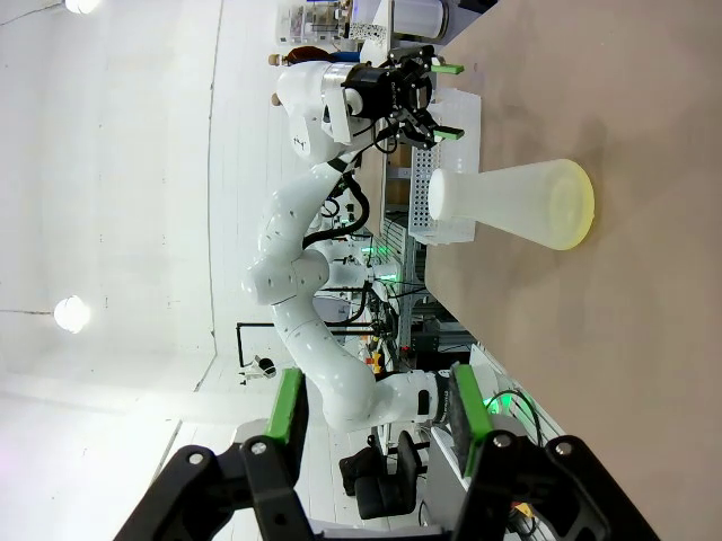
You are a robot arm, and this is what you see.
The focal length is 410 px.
1. How do pixel 64,38 and pixel 612,420 compare, which is closer to the camera?
pixel 612,420
2. Give the depth of pixel 350,140 relative to the camera. No need to be exact.
0.5m
3. What's farther from the viewpoint: pixel 108,377 or pixel 654,82?
pixel 108,377
4. Distance from camera to pixel 37,275: does it exceed 8m? True or false?
false
